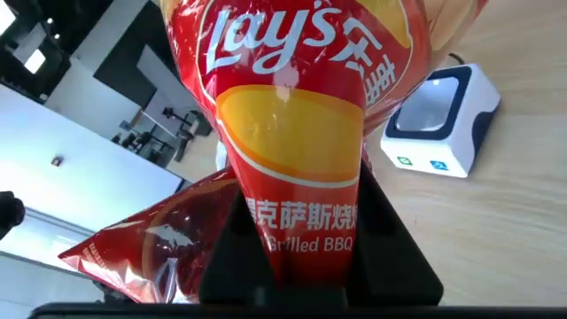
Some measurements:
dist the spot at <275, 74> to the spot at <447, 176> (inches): 13.2
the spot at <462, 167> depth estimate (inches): 12.2
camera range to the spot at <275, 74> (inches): 2.5
